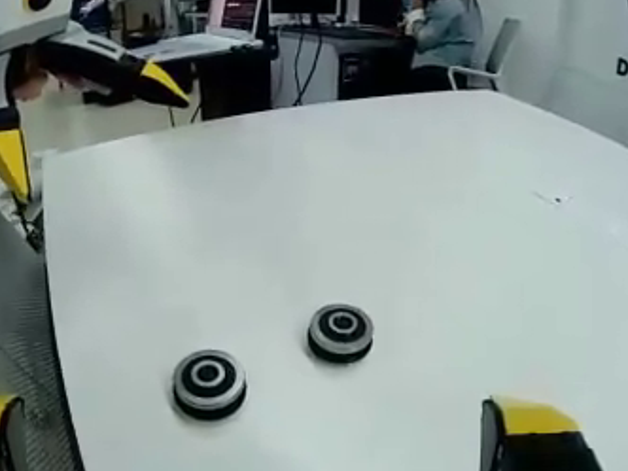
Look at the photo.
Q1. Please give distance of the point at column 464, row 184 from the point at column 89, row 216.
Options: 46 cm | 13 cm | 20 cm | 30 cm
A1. 46 cm

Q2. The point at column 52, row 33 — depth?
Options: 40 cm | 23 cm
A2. 23 cm

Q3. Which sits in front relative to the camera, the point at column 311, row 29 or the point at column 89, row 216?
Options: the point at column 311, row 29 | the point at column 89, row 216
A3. the point at column 89, row 216

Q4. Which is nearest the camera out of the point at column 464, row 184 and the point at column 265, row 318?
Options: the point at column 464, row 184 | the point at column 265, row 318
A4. the point at column 265, row 318

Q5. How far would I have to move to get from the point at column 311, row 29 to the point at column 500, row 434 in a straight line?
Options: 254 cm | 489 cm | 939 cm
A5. 254 cm

